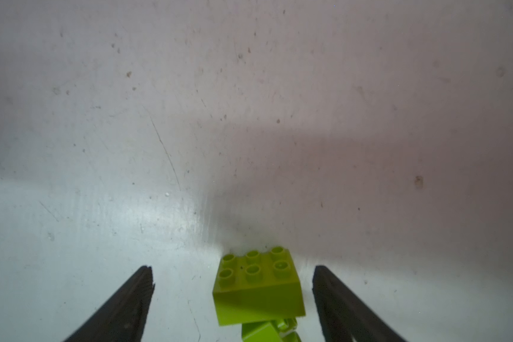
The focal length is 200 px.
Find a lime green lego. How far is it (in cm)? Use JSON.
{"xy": [258, 288], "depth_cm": 10.6}
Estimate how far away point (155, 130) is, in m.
0.134
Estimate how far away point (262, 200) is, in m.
0.133
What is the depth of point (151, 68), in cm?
13.1
